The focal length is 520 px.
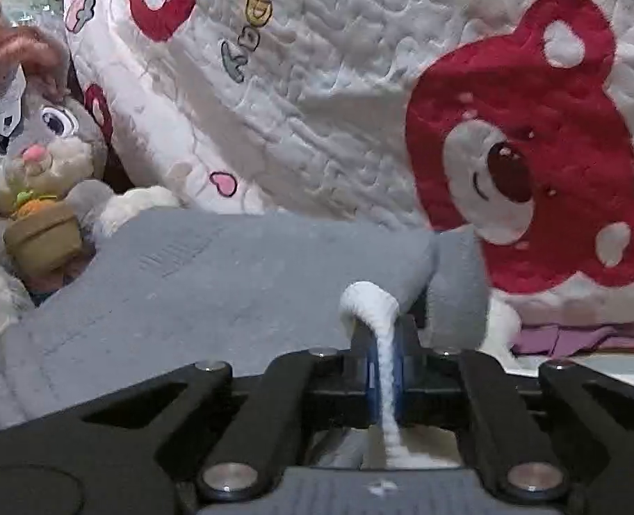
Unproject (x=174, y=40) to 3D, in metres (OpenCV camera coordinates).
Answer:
(-0.183, -0.262, 0.588)

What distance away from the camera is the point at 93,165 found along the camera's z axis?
630 mm

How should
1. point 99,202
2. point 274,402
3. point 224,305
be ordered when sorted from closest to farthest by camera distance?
1. point 274,402
2. point 224,305
3. point 99,202

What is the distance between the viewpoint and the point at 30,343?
0.747 feet

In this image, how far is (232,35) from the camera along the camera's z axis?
533 millimetres

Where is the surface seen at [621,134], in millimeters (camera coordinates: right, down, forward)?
(223, -88, 329)

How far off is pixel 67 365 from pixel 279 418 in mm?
175

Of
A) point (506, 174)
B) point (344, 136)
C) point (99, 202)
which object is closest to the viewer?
point (506, 174)

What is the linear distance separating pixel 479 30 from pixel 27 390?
0.389 metres

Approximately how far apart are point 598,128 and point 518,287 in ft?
0.532

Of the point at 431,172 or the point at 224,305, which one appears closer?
the point at 224,305

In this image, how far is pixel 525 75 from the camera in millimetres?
359

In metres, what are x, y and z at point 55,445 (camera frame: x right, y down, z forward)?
(-0.040, 0.029, 0.069)

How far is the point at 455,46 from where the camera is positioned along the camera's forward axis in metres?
0.387

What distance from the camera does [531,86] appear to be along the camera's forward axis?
0.359m

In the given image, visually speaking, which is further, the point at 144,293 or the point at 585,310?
the point at 585,310

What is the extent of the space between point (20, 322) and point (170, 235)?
0.113 meters

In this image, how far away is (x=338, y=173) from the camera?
0.516 metres

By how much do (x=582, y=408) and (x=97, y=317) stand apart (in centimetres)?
23.2

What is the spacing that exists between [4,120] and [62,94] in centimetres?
10.6

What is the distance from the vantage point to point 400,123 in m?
0.448

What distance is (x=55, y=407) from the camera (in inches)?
7.46

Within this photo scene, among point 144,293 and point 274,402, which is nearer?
point 274,402
